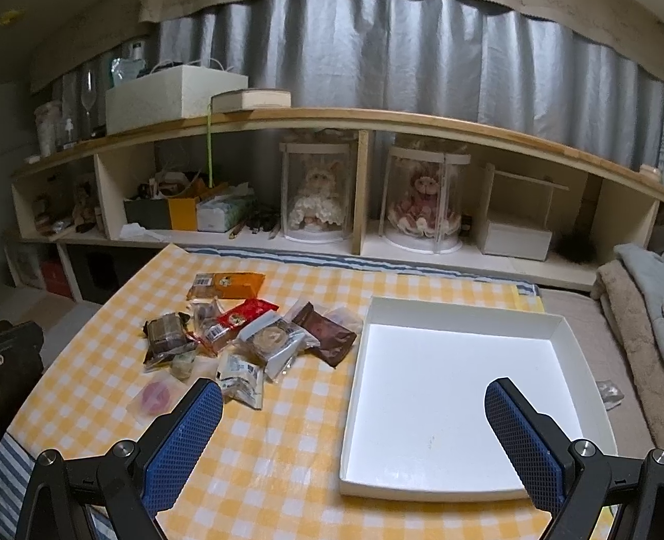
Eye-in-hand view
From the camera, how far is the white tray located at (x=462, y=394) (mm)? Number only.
343
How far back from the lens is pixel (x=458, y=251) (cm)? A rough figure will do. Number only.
65
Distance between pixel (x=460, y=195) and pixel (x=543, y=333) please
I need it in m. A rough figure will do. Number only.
0.34
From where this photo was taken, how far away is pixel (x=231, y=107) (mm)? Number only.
516
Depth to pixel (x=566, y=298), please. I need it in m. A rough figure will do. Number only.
0.53
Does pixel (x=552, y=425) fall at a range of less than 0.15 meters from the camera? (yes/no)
yes
